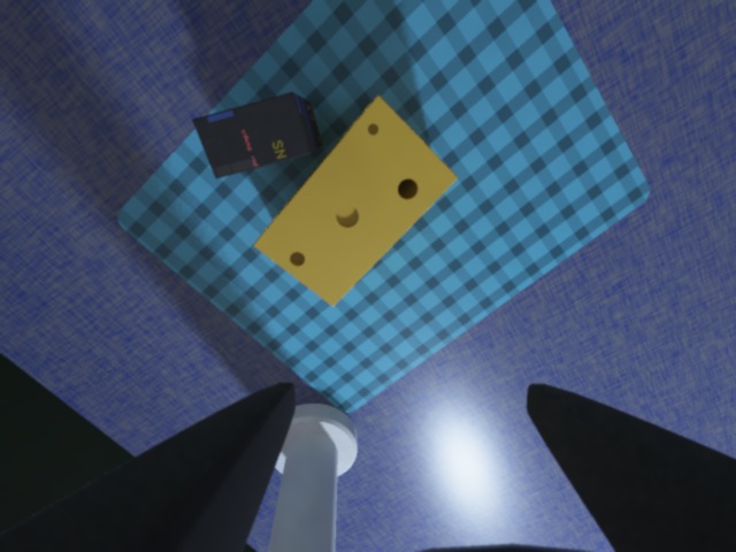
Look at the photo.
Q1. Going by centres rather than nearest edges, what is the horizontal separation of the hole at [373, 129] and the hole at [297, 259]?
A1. 9.2 centimeters

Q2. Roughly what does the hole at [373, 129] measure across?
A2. 0.6 centimeters

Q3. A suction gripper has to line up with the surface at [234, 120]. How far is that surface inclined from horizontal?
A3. 0°

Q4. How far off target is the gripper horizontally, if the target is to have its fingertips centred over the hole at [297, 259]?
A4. 5.5 centimeters

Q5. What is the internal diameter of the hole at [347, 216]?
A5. 1.4 centimeters

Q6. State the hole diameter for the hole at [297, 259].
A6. 1.0 centimeters

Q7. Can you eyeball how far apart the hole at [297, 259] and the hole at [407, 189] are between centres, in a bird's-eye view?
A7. 8.3 centimeters

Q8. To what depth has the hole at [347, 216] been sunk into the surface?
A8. 0.4 centimeters

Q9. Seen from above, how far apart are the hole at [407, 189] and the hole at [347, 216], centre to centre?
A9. 4.1 centimeters

